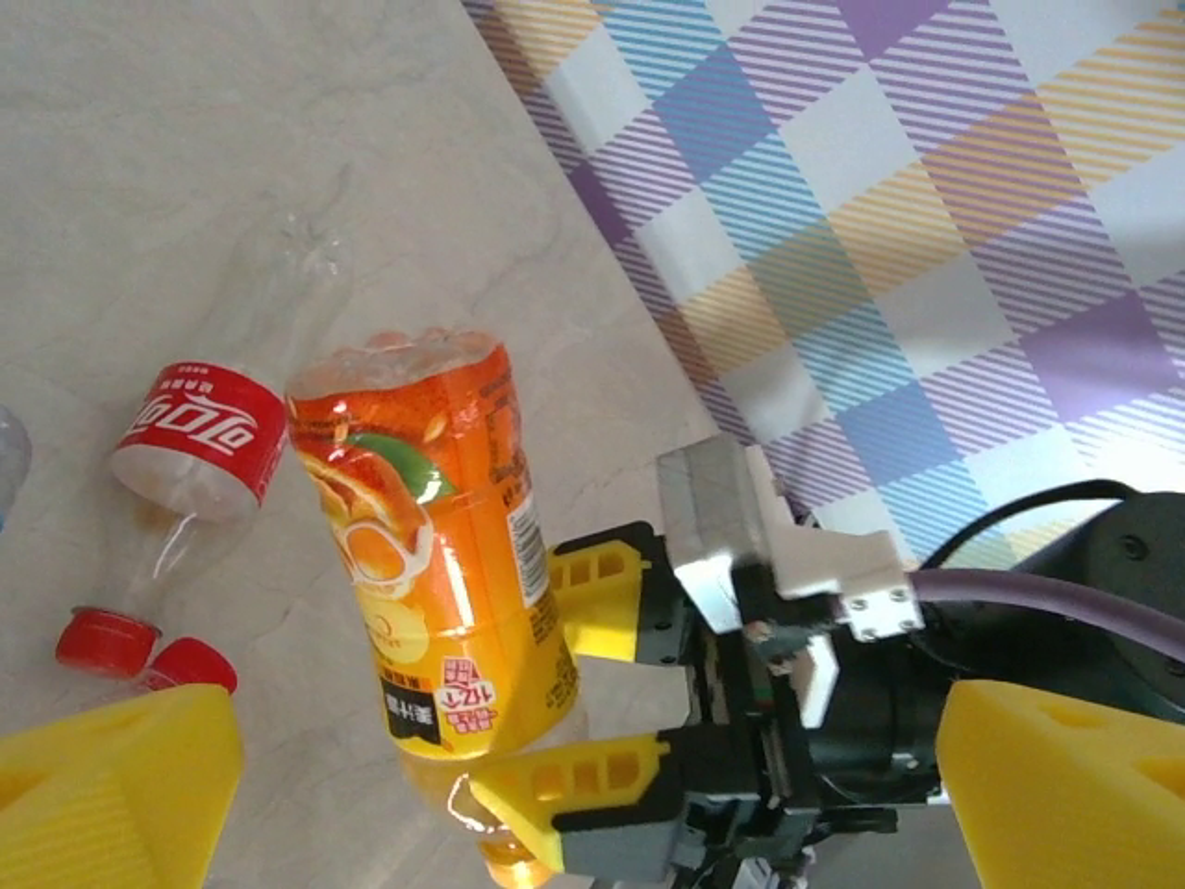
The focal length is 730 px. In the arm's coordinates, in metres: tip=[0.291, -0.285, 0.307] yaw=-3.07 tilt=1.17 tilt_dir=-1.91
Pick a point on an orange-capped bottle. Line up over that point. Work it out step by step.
Orange-capped bottle: pixel (404, 426)
Spot straight below the gripper: (59, 834)
Error right in the picture: about 0.006 m
Error up in the picture: about 0.082 m
Picture right, in the arm's axes = (cos(yaw), sin(yaw)) = (cos(-3.07), sin(-3.07)) = (-0.997, -0.072)
Picture up, in the arm's axes = (-sin(yaw), cos(yaw)) = (0.072, -0.997)
Move = error right * picture right + error up * picture up = 0.006 * (-0.997, -0.072) + 0.082 * (0.072, -0.997) = (0.000, -0.082) m
Target = tip + move = (0.291, -0.285) + (0.000, -0.082) = (0.291, -0.367) m
Length of the move = sqrt(0.000^2 + (-0.082)^2) = 0.082 m
Lined up before the move (within 0.02 m)? 0.082 >= 0.02, so no
